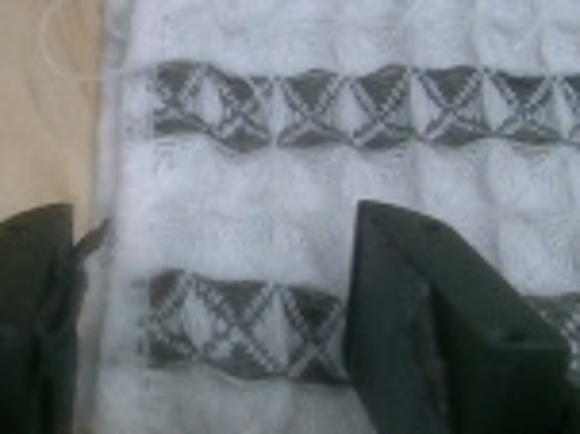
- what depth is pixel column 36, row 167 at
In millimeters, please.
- 117 millimeters
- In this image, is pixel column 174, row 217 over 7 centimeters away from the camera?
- yes
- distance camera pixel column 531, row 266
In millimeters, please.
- 121 millimeters
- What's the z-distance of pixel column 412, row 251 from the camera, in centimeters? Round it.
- 9 centimeters
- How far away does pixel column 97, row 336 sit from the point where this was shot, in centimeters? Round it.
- 11 centimeters
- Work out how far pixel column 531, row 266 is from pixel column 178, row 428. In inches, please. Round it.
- 2 inches
